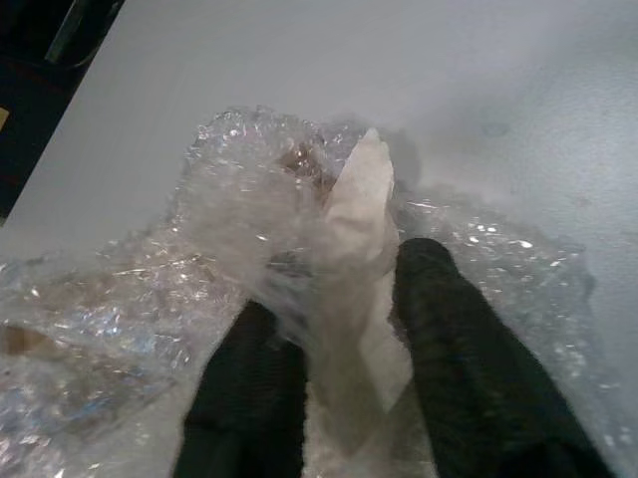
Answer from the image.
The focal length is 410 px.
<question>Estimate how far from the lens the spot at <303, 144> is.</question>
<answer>0.114 m</answer>
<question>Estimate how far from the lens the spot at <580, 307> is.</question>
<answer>0.087 m</answer>
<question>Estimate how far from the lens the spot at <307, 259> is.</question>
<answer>0.091 m</answer>
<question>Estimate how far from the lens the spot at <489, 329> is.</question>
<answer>0.066 m</answer>
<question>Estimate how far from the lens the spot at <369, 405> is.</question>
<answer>0.083 m</answer>
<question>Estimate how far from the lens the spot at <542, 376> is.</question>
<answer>0.062 m</answer>
